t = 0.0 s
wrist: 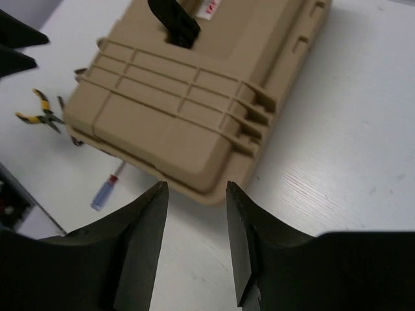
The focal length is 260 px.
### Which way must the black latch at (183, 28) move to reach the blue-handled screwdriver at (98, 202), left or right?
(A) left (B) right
A

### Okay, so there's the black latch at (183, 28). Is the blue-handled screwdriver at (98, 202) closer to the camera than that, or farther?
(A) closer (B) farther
B

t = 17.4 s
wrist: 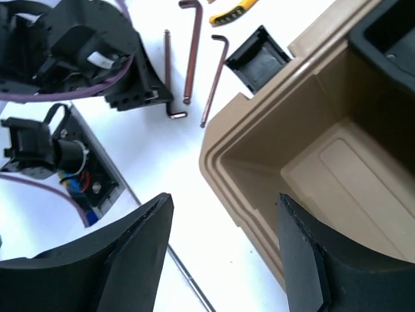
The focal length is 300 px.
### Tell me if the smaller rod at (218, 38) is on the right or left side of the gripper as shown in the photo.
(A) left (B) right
A

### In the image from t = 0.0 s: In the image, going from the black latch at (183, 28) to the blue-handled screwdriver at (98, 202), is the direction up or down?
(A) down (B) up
A

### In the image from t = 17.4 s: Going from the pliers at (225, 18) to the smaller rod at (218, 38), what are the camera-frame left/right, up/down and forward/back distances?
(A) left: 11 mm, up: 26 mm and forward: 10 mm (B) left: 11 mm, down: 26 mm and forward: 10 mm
B

